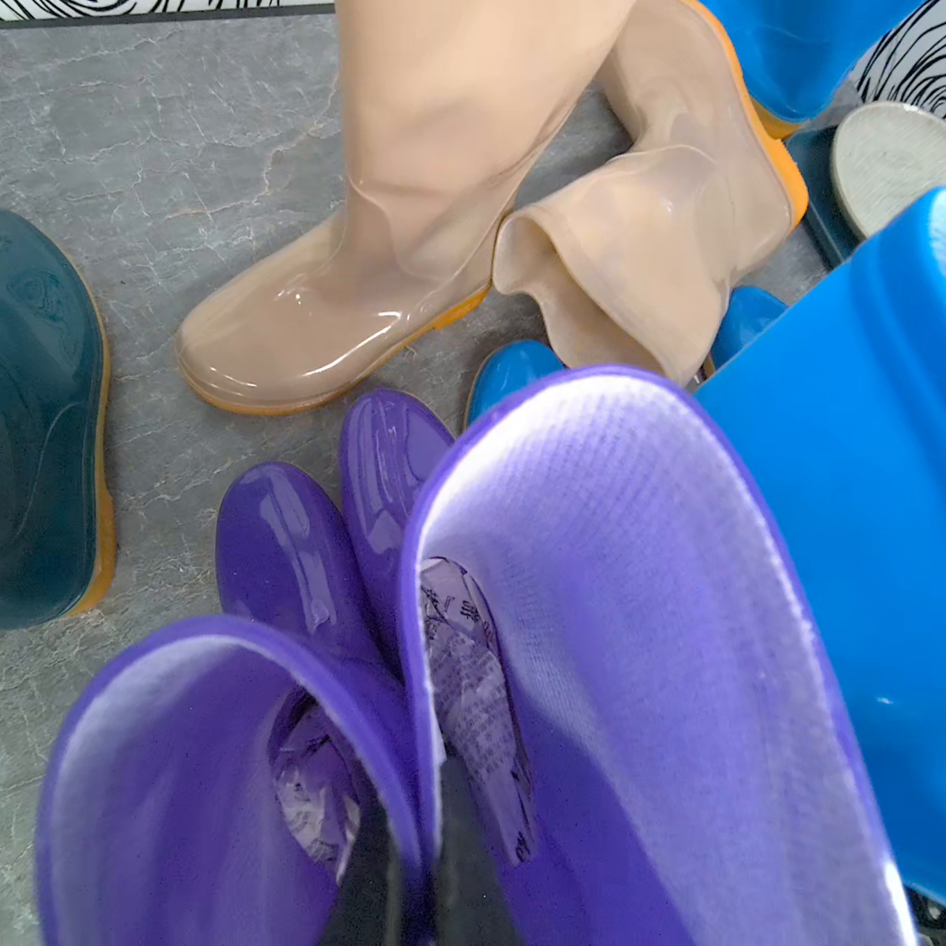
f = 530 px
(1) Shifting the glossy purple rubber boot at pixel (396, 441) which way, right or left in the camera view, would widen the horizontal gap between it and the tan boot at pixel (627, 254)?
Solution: left
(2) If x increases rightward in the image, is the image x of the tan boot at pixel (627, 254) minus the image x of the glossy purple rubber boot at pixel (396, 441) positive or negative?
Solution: positive
